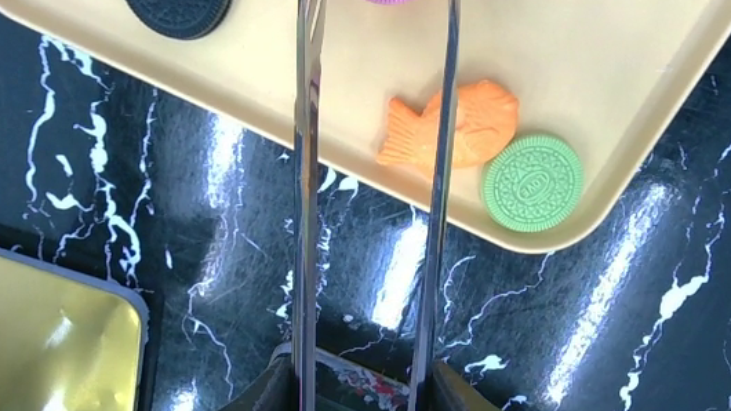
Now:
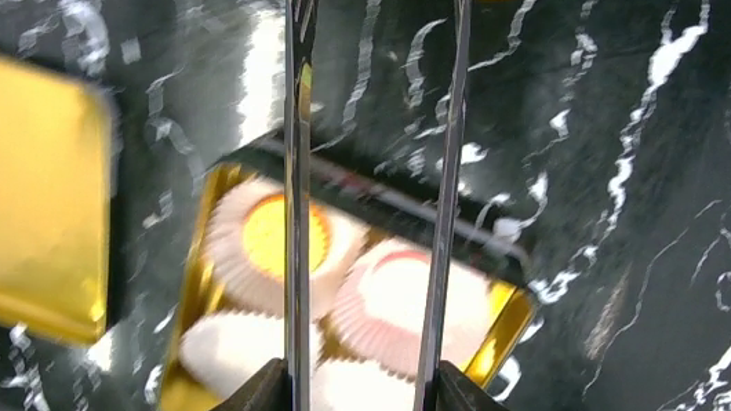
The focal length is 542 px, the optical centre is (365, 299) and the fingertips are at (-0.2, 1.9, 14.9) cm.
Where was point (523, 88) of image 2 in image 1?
[547, 314]
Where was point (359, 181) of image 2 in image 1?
[387, 386]
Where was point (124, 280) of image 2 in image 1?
out of view
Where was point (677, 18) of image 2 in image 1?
[684, 269]
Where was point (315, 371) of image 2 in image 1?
out of view
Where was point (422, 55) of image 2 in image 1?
[455, 283]
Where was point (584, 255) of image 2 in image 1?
out of view
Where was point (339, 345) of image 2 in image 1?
out of view
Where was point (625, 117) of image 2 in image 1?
[636, 341]
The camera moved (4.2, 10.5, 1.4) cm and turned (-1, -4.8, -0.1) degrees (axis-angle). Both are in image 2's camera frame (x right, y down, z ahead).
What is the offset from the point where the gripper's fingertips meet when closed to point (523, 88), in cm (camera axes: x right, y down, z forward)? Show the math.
In image 1: (547, 314)
Lens distortion: small
Without the rotation = (547, 314) rotated by (1, 4.8, 0.1) degrees = (599, 305)
Disparity in y = 305 - 88 = 217 px
Pixels from centre = 305 - 299 = 6 px
Depth = (focal length · move down - pixels from centre · move ahead) / disparity = (542 · 10.5 - 6 · 1.4) / 217 = (5691 - 8.4) / 217 = 5682.6 / 217 = 26.2 cm
Right of the camera = (x - centre x) · depth / focal length = (523 - 365) · 26.2 / 542 = 7.6 cm
Down from the camera = (y - centre y) · depth / focal length = (88 - 299) · 26.2 / 542 = -10.2 cm
Offset = (right, down, depth) - fingertips = (7.6, -10.2, 26.2) - (-0.2, 1.9, 14.9) = (7.8, -12.1, 11.3) cm
If I closed now, would that point be between the fingertips? no
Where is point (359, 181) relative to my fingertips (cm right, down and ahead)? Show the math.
In image 1: (387, 386)
Lens distortion: small
Without the rotation = (387, 386) rotated by (1, 4.8, 0.1) degrees = (432, 377)
Disparity in y = 377 - 181 = 196 px
Pixels from centre = 377 - 299 = 78 px
Depth = (focal length · move down - pixels from centre · move ahead) / disparity = (542 · 10.5 - 78 · 1.4) / 196 = (5691 - 109.2) / 196 = 5581.8 / 196 = 28.5 cm
Right of the camera = (x - centre x) · depth / focal length = (359 - 365) · 28.5 / 542 = -0.3 cm
Down from the camera = (y - centre y) · depth / focal length = (181 - 299) · 28.5 / 542 = -6.2 cm
Offset = (right, down, depth) - fingertips = (-0.3, -6.2, 28.5) - (-0.2, 1.9, 14.9) = (-0.1, -8.1, 13.6) cm
If I closed now, would that point be between the fingertips? no
